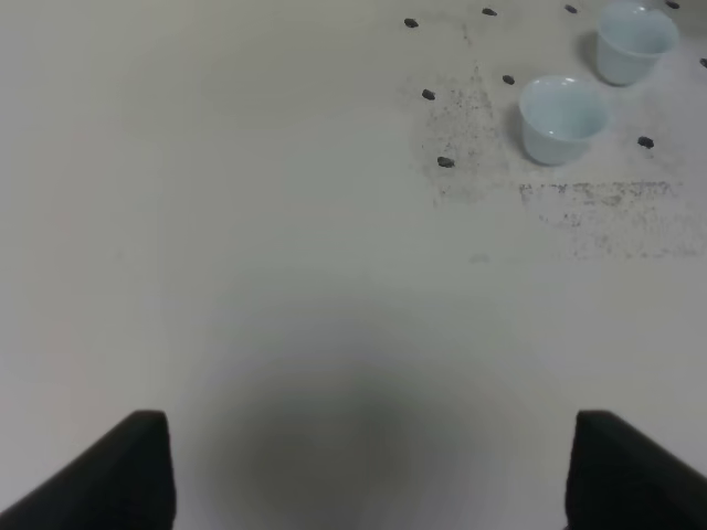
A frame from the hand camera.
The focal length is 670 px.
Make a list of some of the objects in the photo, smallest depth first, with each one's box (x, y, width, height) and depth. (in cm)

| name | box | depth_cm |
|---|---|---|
| small white cup | [519, 76, 90, 90] | 42.5 |
| small white cup | [597, 2, 82, 83] | 46.5 |

